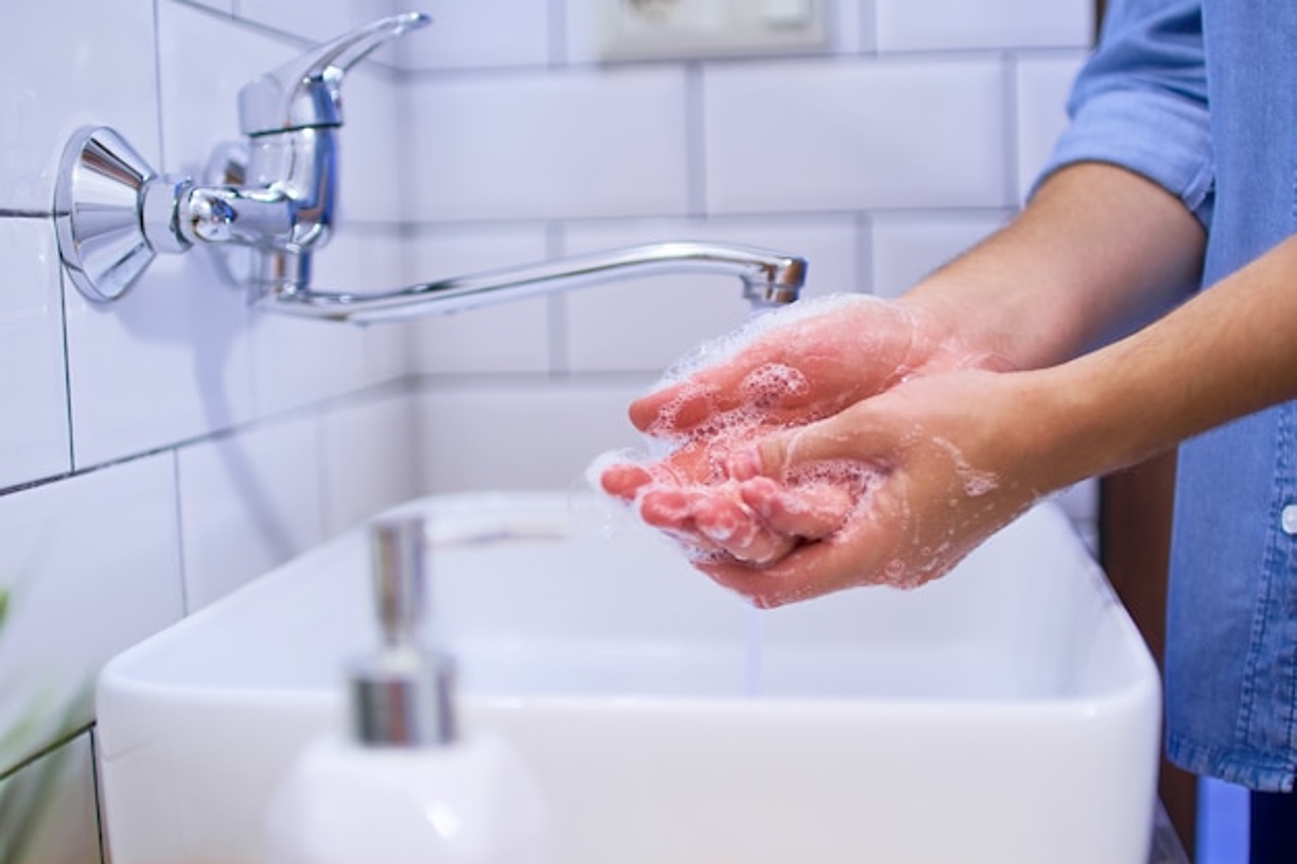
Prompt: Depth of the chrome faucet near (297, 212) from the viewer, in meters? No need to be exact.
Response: 0.81 meters.

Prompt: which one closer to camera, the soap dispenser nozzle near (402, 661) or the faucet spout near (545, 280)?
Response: The soap dispenser nozzle.

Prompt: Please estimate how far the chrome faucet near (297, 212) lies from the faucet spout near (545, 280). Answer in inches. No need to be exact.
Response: 4 inches.

